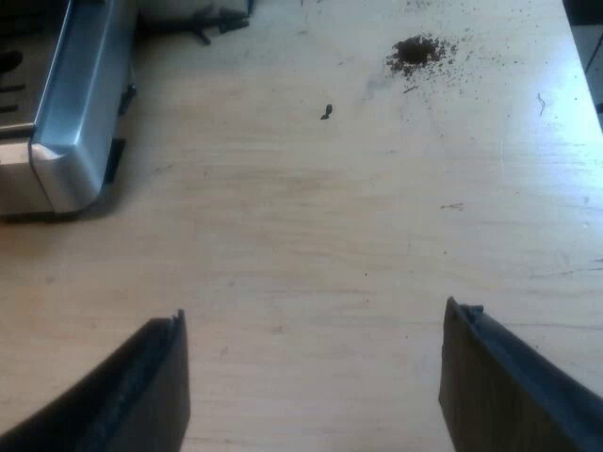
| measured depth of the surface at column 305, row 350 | 30 centimetres |
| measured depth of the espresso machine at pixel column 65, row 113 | 32 centimetres |
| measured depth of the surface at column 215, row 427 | 28 centimetres |
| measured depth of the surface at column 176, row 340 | 10 centimetres |
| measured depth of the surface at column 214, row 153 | 38 centimetres |
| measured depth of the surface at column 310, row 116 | 38 centimetres |
